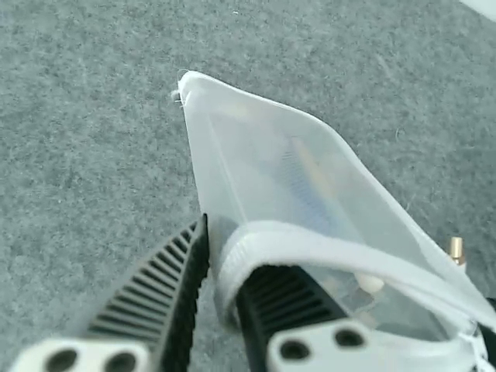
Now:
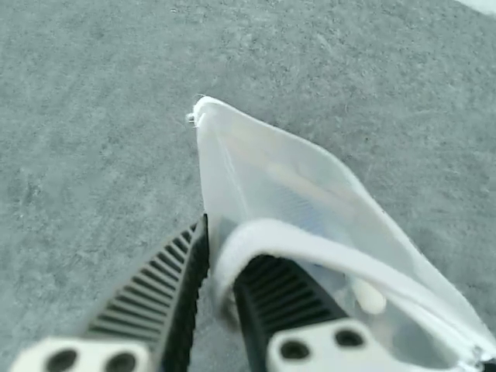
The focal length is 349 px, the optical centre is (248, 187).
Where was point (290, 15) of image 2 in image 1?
[346, 26]
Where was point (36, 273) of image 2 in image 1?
[66, 256]
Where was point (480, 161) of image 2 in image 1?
out of view
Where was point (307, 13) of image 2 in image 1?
[363, 26]
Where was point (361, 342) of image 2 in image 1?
on the gripper
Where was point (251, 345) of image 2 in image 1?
on the gripper
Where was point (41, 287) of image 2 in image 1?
[69, 271]
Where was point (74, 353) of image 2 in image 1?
on the gripper
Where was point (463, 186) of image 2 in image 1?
out of view
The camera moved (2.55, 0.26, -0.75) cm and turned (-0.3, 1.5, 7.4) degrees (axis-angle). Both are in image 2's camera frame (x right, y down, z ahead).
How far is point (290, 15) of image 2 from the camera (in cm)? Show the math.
Match in image 1: (346, 26)
Lens distortion: small
Corrected for the turn = (346, 26) rotated by (0.3, -1.5, -7.4) degrees = (315, 14)
Shift in x = 315 - 290 = 25 px
Pixels from centre = 315 - 248 = 67 px
Depth = (focal length · move right - pixels from centre · move ahead) / shift = (349 · 2.55 - 67 · (-0.75)) / 25 = (889.95 - (-50.25)) / 25 = 940.2 / 25 = 37.6 cm
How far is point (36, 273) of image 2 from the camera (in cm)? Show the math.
Match in image 1: (66, 256)
Lens distortion: small
Corrected for the turn = (66, 256) rotated by (0.3, -1.5, -7.4) degrees = (65, 279)
Shift in x = 65 - 36 = 29 px
Pixels from centre = 65 - 248 = -183 px
Depth = (focal length · move right - pixels from centre · move ahead) / shift = (349 · 2.55 - (-183) · (-0.75)) / 29 = (889.95 - 137.25) / 29 = 752.7 / 29 = 26.0 cm
